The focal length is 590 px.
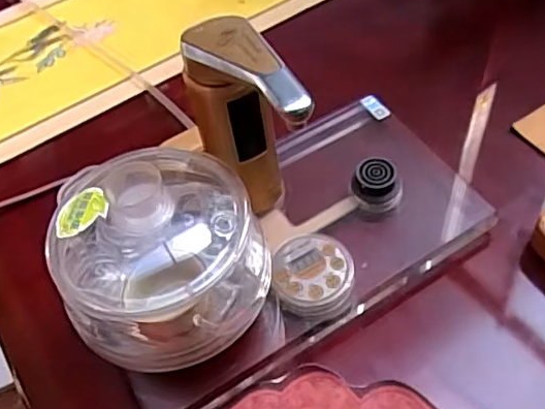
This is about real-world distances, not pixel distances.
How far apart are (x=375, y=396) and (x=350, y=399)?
2.1 cm

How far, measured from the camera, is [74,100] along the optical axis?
77.3 centimetres

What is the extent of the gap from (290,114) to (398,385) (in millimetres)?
269

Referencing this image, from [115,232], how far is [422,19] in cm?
61.2

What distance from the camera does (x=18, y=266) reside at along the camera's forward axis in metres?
0.629

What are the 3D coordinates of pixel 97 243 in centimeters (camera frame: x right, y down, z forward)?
(-13.7, 3.0, 47.7)

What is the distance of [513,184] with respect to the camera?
66.8 centimetres

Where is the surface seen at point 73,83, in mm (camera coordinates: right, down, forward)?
(-262, -161, 796)

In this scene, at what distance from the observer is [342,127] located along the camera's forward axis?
2.195ft

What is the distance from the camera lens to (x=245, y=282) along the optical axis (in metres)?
0.475

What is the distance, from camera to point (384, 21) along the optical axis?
2.855 feet

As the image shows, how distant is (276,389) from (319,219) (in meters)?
0.166

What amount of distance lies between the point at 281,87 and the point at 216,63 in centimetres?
7.4

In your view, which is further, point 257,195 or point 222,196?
point 257,195

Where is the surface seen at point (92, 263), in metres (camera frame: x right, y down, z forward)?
(-0.143, 0.047, 0.483)

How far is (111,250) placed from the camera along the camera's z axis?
0.480 m

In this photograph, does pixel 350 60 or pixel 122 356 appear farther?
pixel 350 60

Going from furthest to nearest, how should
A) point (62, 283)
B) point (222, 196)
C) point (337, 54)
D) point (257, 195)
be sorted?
point (337, 54)
point (257, 195)
point (222, 196)
point (62, 283)

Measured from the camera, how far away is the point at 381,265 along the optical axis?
54.9 cm

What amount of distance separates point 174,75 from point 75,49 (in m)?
0.177

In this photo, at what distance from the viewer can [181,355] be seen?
45.6cm

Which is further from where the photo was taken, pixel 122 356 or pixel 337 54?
pixel 337 54

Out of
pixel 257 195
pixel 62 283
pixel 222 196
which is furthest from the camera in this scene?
pixel 257 195
